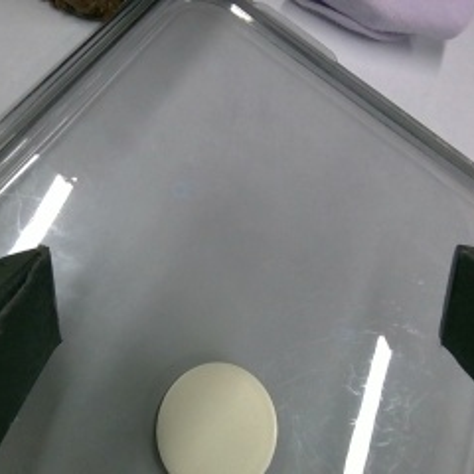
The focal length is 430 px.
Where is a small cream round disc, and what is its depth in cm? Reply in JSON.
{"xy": [218, 417], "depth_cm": 11.9}
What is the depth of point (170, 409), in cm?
11.6
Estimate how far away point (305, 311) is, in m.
0.144
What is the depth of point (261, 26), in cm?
18.0
